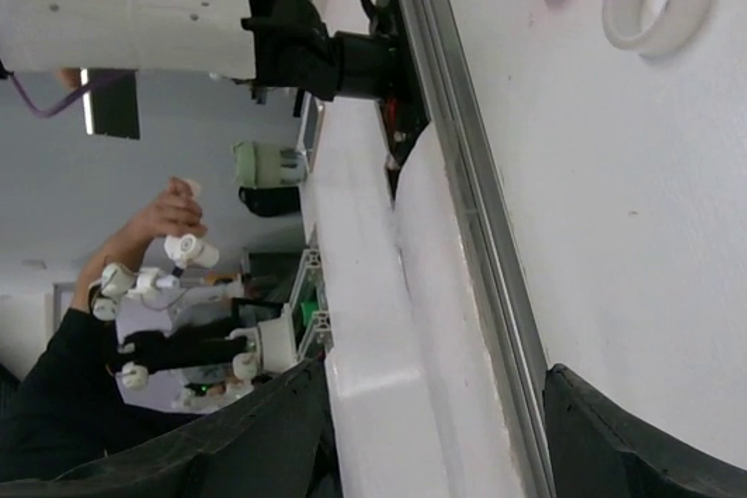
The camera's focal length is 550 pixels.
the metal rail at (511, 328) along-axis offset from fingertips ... 6.6 inches.
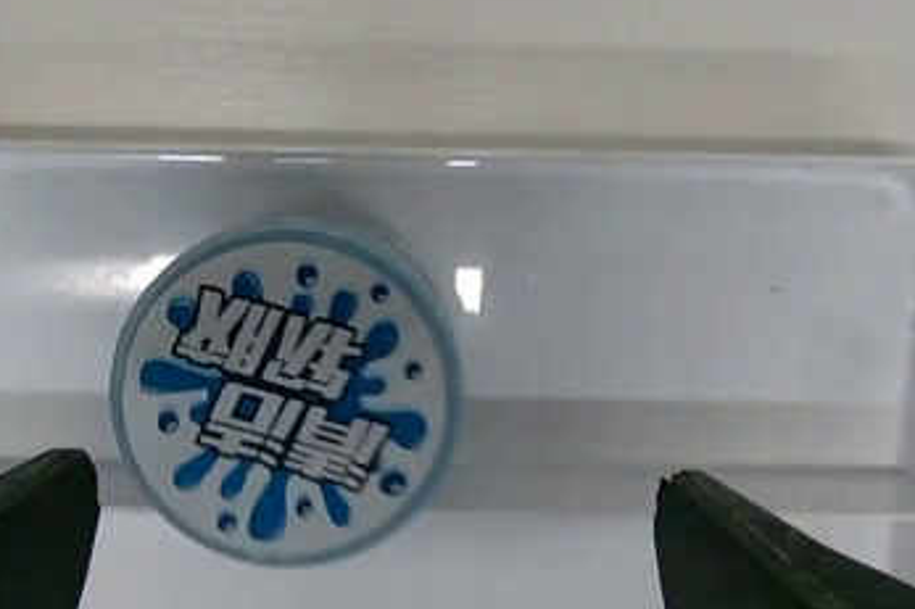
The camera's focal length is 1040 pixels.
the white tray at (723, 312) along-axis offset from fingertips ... 3.6 inches.
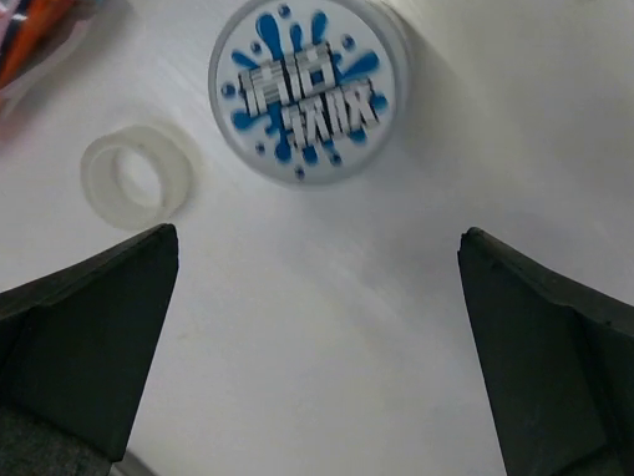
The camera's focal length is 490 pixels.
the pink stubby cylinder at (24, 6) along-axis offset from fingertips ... 3.6 inches.
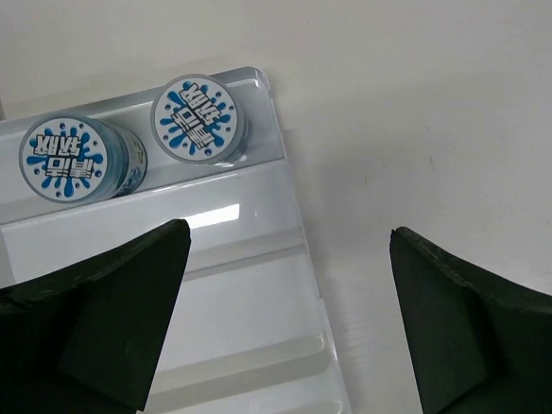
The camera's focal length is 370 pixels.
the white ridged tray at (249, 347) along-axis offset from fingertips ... 0.9 inches.
